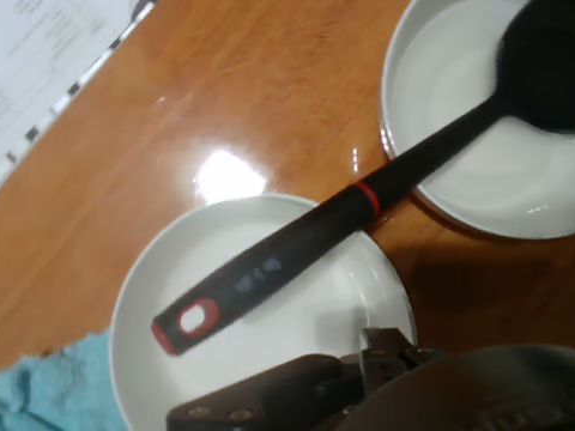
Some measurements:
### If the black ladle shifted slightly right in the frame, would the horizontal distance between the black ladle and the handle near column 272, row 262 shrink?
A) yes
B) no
B) no

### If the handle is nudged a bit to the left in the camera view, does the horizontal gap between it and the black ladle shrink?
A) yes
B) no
B) no

